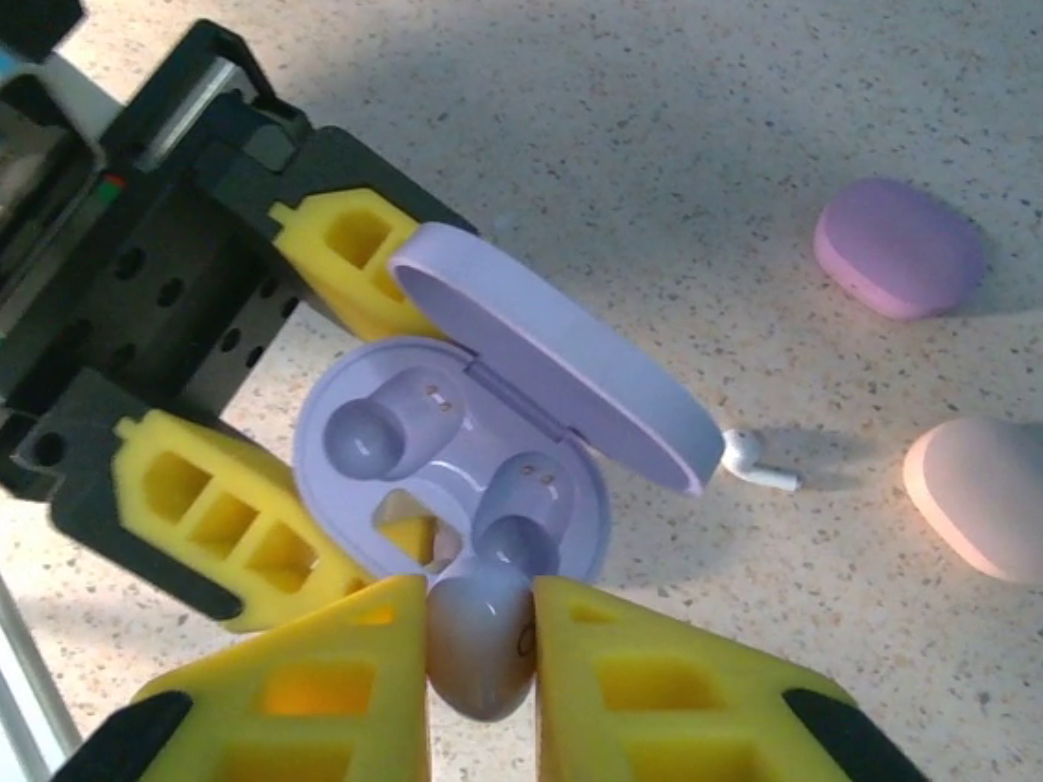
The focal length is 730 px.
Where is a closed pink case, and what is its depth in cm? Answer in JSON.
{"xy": [995, 495], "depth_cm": 23.8}
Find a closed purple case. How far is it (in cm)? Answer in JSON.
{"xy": [898, 249], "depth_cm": 26.5}
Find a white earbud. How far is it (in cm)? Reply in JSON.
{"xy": [741, 456], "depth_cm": 27.1}
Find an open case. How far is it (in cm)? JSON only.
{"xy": [434, 452], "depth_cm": 12.5}
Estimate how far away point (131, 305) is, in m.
0.138
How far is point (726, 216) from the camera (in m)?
0.307
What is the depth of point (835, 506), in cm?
27.0
